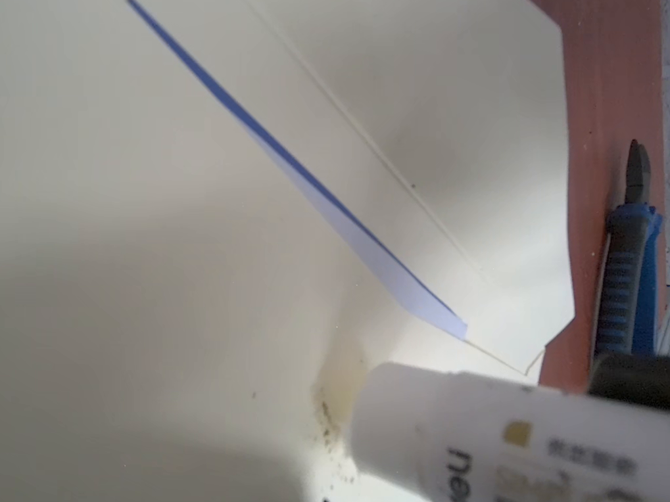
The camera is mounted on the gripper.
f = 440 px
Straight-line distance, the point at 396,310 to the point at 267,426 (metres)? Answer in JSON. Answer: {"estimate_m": 0.046}
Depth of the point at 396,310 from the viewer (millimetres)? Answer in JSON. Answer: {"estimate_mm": 117}
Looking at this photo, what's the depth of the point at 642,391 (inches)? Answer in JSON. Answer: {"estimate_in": 2.7}
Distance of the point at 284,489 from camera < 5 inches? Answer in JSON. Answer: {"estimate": true}
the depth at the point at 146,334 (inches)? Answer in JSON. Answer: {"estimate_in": 2.7}
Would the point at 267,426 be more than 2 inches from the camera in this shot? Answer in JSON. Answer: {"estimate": true}
